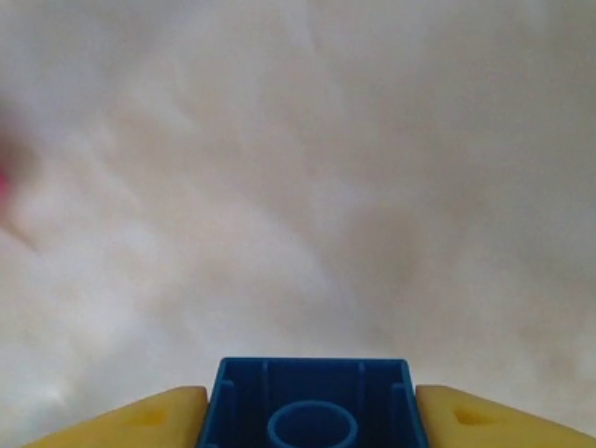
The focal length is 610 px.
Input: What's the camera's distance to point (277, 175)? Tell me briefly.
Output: Roughly 149 mm from the viewpoint.
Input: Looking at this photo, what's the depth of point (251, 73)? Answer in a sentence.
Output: Its depth is about 147 mm.
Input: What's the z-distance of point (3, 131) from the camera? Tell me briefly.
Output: About 157 mm.
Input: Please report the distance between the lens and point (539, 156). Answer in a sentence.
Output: It's about 140 mm away.
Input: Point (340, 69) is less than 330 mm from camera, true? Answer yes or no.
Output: Yes.
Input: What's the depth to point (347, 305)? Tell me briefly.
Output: Approximately 151 mm.
